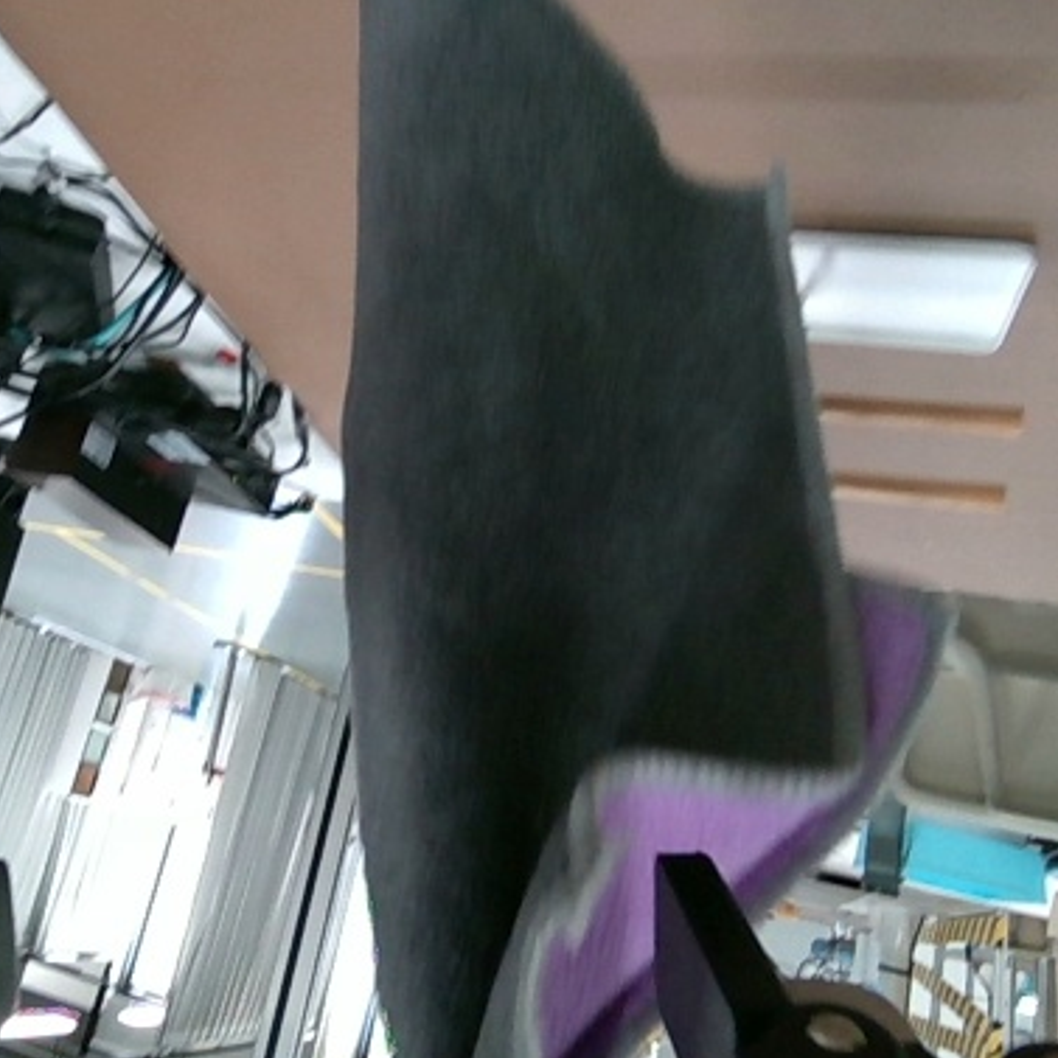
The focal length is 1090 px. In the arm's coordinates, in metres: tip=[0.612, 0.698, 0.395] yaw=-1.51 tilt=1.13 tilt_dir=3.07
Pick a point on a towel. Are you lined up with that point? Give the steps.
Towel: at (573, 500)
Where the gripper would land if lowered vertically: (427, 538)
Gap right in the image ≈ 0.023 m
Gap up in the image ≈ -0.003 m
Image right, in the arm's axes = (cos(yaw), sin(yaw)) = (cos(-1.51), sin(-1.51)) = (0.061, -0.998)
Image up, in the arm's axes = (-sin(yaw), cos(yaw)) = (0.998, 0.061)
Move = gap right × image right + gap up × image up = 0.023 × (0.061, -0.998) + (-0.003) × (0.998, 0.061) = (-0.002, -0.023) m
Goal = tip + move = (0.612, 0.698) + (-0.002, -0.023) = (0.610, 0.675) m
Distance to move = √((-0.002)² + (-0.023)²) = 0.023 m
Lined up (within 0.02 m)? 0.023 ≥ 0.02, so no
